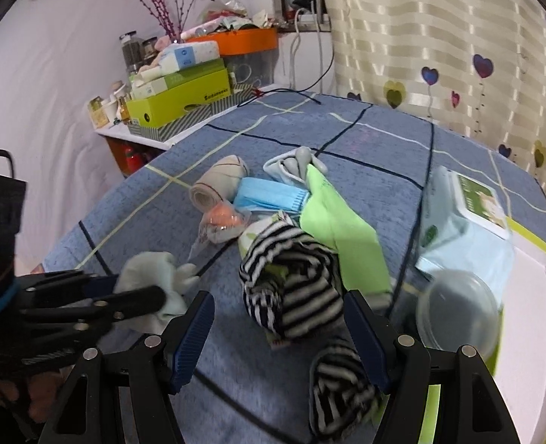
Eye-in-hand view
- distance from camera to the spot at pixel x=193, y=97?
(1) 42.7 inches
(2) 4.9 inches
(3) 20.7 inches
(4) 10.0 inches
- 3
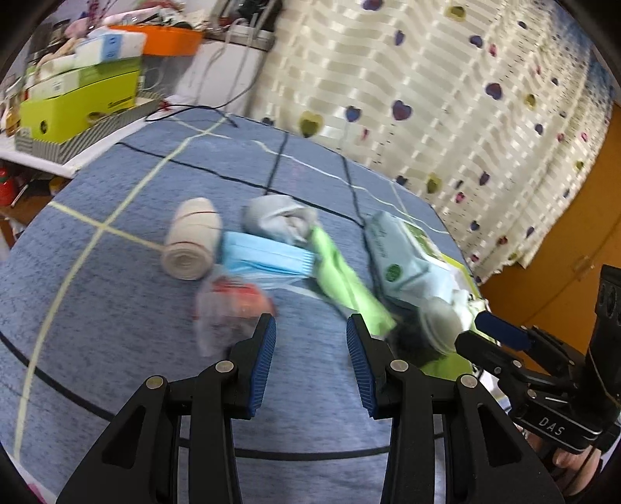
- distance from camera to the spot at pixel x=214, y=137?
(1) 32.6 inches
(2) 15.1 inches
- 2
